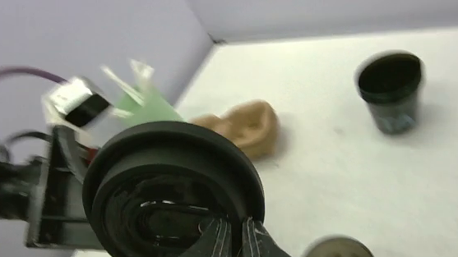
(1) What does the black lid @ column 390, row 78 measure across? Use millimetres. Tell me briefly.
Solution: The real width of the black lid @ column 390, row 78 is roughly 86 millimetres.
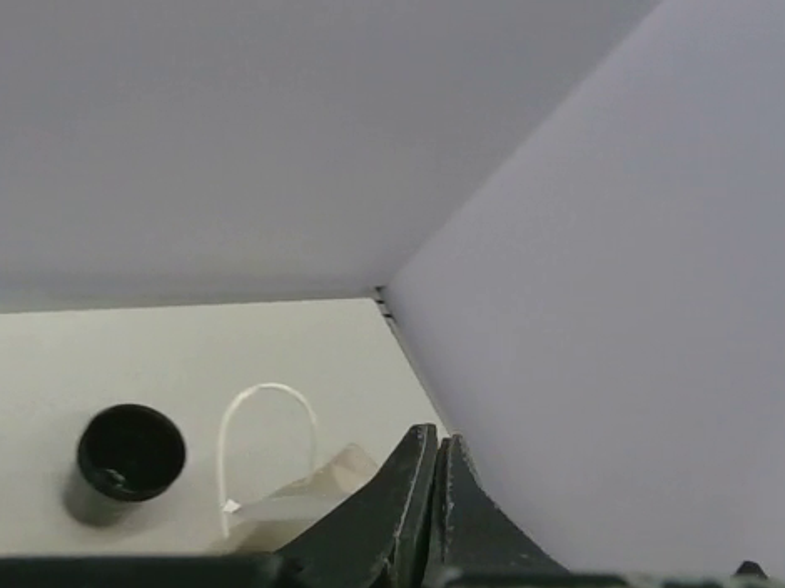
(2) What does the lidless black cup measure across? Use millimetres. Tell me briefly.
Solution: The real width of the lidless black cup is roughly 116 millimetres.
